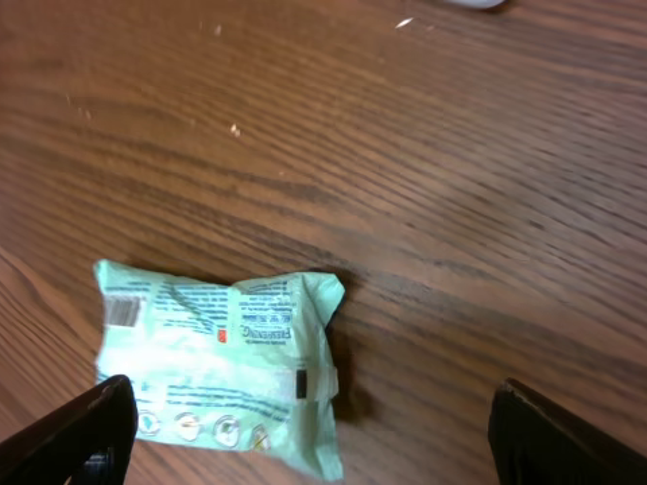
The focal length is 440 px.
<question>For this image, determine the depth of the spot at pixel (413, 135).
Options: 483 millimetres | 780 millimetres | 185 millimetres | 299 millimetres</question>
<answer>185 millimetres</answer>
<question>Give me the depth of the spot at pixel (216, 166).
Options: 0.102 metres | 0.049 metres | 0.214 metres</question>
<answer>0.214 metres</answer>
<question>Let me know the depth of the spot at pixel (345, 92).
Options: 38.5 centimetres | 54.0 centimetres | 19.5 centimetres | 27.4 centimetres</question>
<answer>19.5 centimetres</answer>
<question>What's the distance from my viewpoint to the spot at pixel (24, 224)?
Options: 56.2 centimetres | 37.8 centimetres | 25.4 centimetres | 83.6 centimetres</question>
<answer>25.4 centimetres</answer>
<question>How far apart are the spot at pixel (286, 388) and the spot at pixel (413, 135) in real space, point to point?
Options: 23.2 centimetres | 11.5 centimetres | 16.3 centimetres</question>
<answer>11.5 centimetres</answer>
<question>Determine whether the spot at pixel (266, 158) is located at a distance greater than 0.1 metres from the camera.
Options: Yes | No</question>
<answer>Yes</answer>
